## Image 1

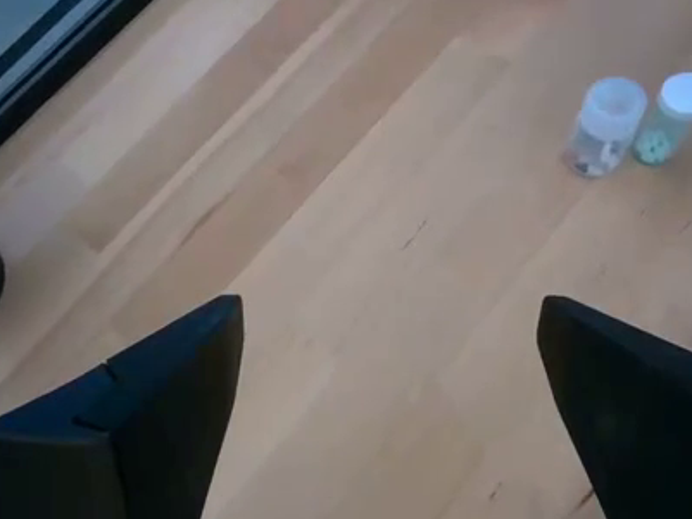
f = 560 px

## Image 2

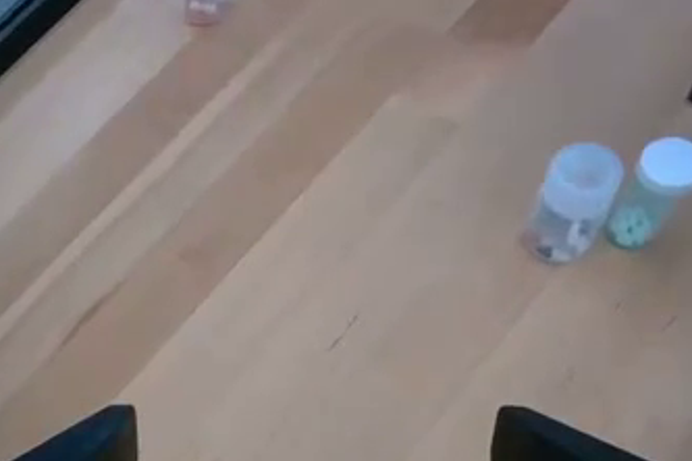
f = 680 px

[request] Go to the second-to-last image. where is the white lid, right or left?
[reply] right
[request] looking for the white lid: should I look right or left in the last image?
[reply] right
